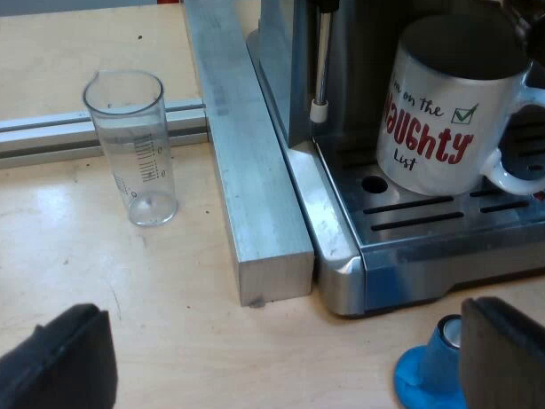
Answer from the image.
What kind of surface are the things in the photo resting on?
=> They are resting on a pale, wood-like tabletop.
How much distance separates the camera from the white mug at 453,114 in centimetres?
=> 32.5cm
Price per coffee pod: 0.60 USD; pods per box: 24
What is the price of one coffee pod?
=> One coffee pod costs 0.60 USD.
From where this photo was taken, how far away is the steam wand at 321,74 in centimetres?
=> 36.7cm
In this picture, how far from the camera is the point at 288,97 in centimetres?
=> 39.2cm
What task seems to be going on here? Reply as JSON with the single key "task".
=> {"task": "making coffee"}
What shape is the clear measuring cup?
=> It is a tall, tapered cylinder with a wider rim at the top.
If I'm looking through this camera, how far away is the blue tamper at 430,375 in centimetres?
=> 30.8cm
